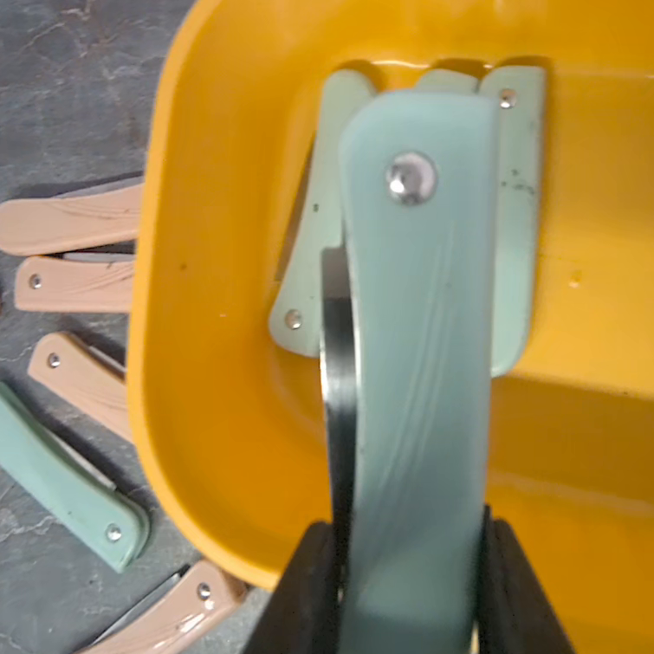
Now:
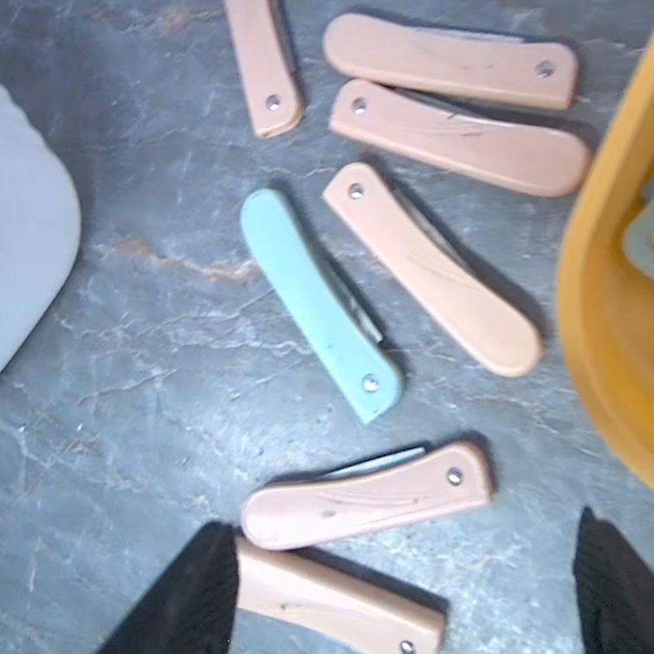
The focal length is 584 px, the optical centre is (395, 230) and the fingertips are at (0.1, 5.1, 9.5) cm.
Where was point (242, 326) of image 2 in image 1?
[4, 518]
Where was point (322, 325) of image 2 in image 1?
[58, 495]
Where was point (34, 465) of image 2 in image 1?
out of view
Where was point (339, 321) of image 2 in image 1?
[72, 485]
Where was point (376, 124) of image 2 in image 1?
[52, 294]
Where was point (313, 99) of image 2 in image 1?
[5, 285]
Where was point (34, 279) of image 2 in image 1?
out of view
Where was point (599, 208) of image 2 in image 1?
[157, 336]
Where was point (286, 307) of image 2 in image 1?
[27, 489]
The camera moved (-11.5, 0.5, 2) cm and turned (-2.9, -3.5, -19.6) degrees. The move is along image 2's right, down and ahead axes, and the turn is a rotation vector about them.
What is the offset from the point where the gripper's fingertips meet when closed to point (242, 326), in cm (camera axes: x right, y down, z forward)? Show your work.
Same point in image 1: (4, 518)
Lens distortion: small
With the camera's turn undone = (4, 518) rotated by (2.9, 3.5, 19.6) degrees = (-4, 340)
Disparity in x = -4 − 242 = -246 px
Pixels from centre = -4 − 395 = -399 px
Depth = (focal length × move right − pixels from centre × move ahead) / disparity = (584 × (-11.5) − (-399) × 2) / (-246) = (-6716 − (-798)) / (-246) = -5918 / (-246) = 24.1 cm
Right of the camera ≈ -6.3 cm
Down from the camera ≈ 3.7 cm
From the fingertips = (right, down, depth) − fingertips = (-6.3, 3.7, 24.1) − (0.1, 5.1, 9.5) = (-6.4, -1.4, 14.6) cm
Between the fingers? no
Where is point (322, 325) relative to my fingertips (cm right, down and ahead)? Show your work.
Same point in image 1: (58, 495)
Lens distortion: small
With the camera's turn undone = (58, 495) rotated by (2.9, 3.5, 19.6) degrees = (48, 337)
Disparity in x = 48 − 322 = -274 px
Pixels from centre = 48 − 395 = -347 px
Depth = (focal length × move right − pixels from centre × move ahead) / disparity = (584 × (-11.5) − (-347) × 2) / (-274) = (-6716 − (-694)) / (-274) = -6022 / (-274) = 22.0 cm
Right of the camera ≈ -2.7 cm
Down from the camera ≈ 3.3 cm
From the fingertips = (right, down, depth) − fingertips = (-2.7, 3.3, 22.0) − (0.1, 5.1, 9.5) = (-2.8, -1.8, 12.5) cm
Between the fingers? no
